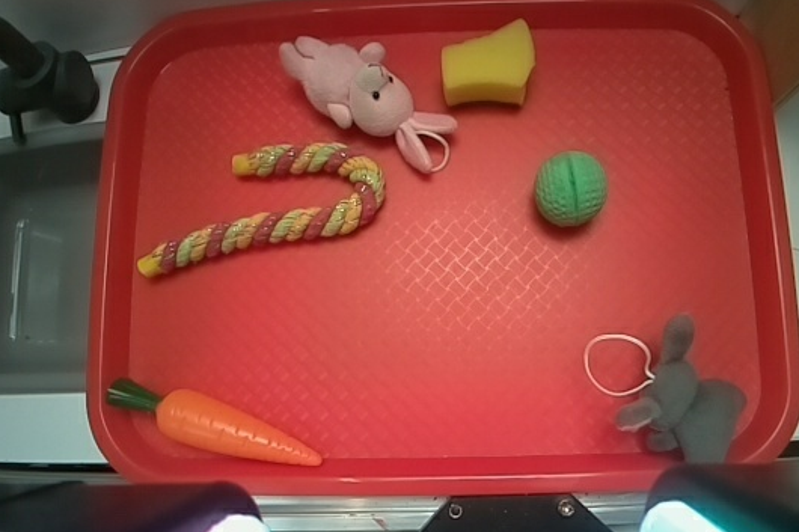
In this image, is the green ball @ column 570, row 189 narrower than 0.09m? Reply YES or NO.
YES

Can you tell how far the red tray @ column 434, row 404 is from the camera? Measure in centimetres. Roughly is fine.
29cm

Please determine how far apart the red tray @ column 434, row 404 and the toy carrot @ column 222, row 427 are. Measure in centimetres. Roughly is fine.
12cm

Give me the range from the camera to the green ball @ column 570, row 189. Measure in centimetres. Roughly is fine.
27cm

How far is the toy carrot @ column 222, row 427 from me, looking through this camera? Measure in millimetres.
281mm

